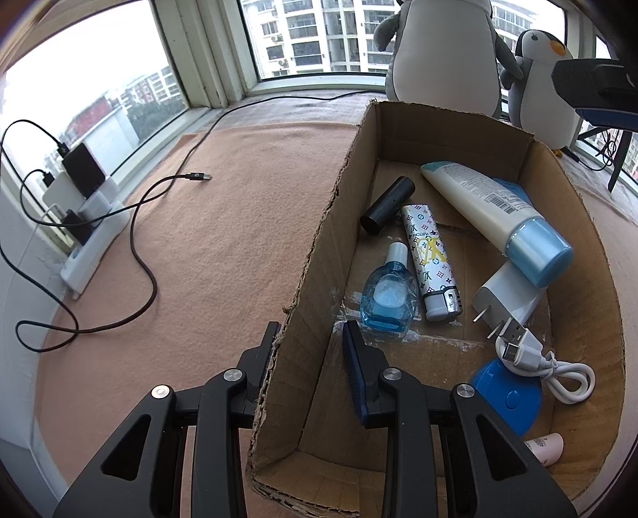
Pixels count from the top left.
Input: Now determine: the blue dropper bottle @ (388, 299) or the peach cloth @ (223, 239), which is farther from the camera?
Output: peach cloth
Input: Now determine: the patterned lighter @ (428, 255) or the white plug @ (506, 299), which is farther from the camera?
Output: patterned lighter
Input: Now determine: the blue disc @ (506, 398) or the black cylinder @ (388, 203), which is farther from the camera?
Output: black cylinder
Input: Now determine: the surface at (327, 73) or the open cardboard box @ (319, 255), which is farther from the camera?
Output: surface at (327, 73)
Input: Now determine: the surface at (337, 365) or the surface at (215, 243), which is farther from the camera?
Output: surface at (215, 243)
